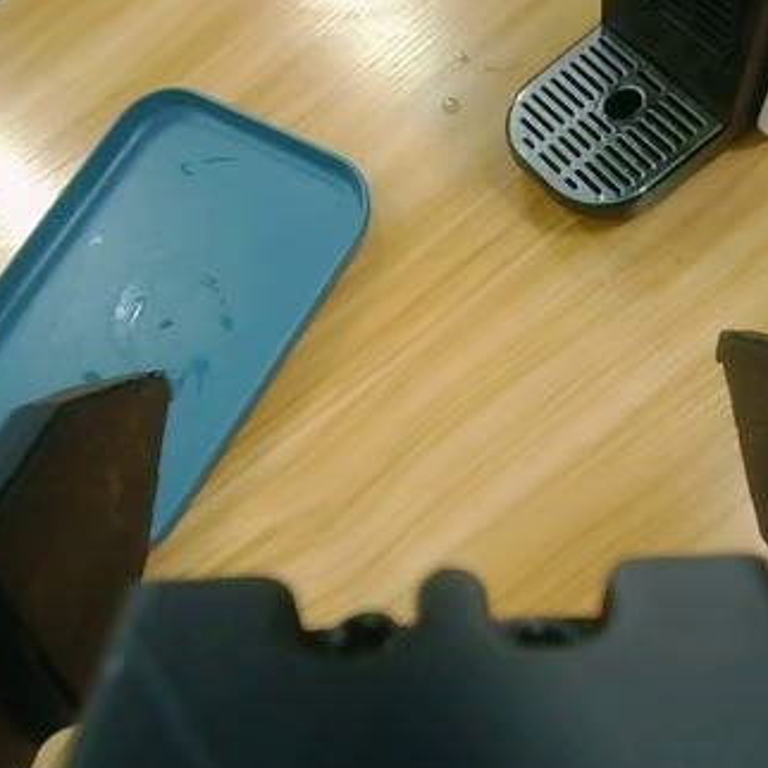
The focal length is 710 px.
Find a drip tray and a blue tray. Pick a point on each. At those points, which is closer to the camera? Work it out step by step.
Drip tray: at (607, 129), depth ≈ 33.0 cm
Blue tray: at (187, 254), depth ≈ 38.2 cm
Depths: 33.0 < 38.2
Closer to the camera: drip tray
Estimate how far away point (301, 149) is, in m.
0.380
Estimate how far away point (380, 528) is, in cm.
32.6
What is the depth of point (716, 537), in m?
0.299
